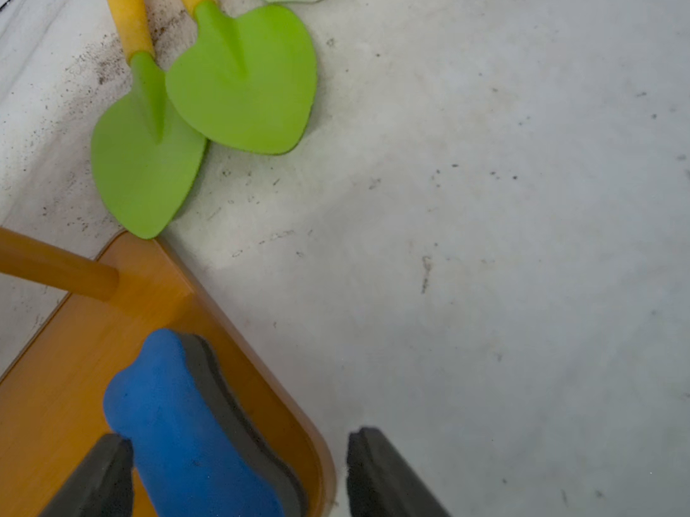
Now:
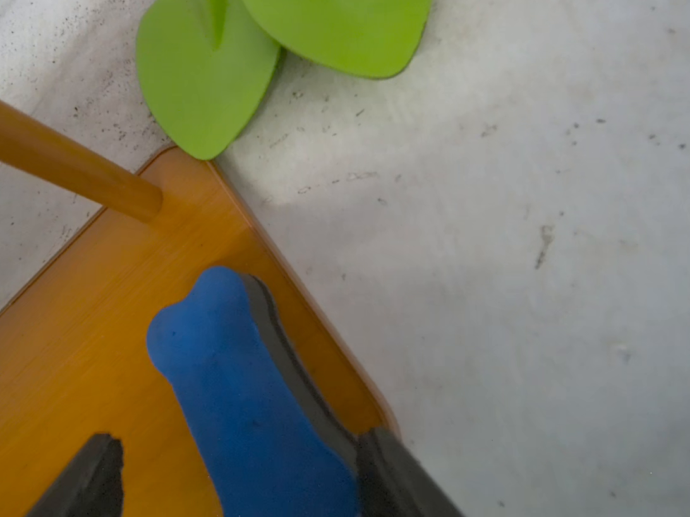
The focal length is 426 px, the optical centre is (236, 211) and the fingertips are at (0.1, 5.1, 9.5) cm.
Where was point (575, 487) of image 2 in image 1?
[475, 480]
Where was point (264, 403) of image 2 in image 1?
[201, 444]
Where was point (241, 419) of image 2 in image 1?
[182, 462]
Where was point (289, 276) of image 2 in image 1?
[227, 331]
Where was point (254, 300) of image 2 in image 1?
[192, 354]
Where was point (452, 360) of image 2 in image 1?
[367, 383]
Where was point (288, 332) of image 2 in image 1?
[227, 381]
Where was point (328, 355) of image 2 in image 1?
[263, 395]
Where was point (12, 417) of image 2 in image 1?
out of view
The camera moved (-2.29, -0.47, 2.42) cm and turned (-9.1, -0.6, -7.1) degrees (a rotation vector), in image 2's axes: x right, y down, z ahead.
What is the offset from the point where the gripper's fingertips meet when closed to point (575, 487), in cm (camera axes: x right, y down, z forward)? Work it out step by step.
Same point in image 1: (475, 480)
Lens distortion: small
Without the rotation = (475, 480) rotated by (9.1, 0.6, 7.1) degrees = (432, 419)
Disparity in x = 432 - 575 = -143 px
Pixels from centre = 432 - 236 = 196 px
Depth = (focal length × move right - pixels from centre × move ahead) / disparity = (426 × (-2.29) - 196 × 2.42) / (-143) = (-975.54 - 474.32) / (-143) = -1449.86 / (-143) = 10.1 cm
Right of the camera ≈ 8.1 cm
Down from the camera ≈ 6.1 cm
From the fingertips = (right, down, depth) - fingertips = (8.1, 6.1, 10.1) - (0.1, 5.1, 9.5) = (8.0, 1.0, 0.6) cm
Between the fingers? no
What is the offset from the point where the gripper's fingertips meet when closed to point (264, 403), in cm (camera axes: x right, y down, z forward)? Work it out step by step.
Same point in image 1: (201, 444)
Lens distortion: small
Without the rotation = (201, 444) rotated by (9.1, 0.6, 7.1) degrees = (185, 357)
Disparity in x = 185 - 264 = -79 px
Pixels from centre = 185 - 236 = -51 px
Depth = (focal length × move right - pixels from centre × move ahead) / disparity = (426 × (-2.29) - (-51) × 2.42) / (-79) = (-975.54 - (-123.42)) / (-79) = -852.12 / (-79) = 10.8 cm
Right of the camera ≈ 0.7 cm
Down from the camera ≈ 4.5 cm
From the fingertips = (right, down, depth) - fingertips = (0.7, 4.5, 10.8) - (0.1, 5.1, 9.5) = (0.6, -0.6, 1.3) cm
Between the fingers? maybe
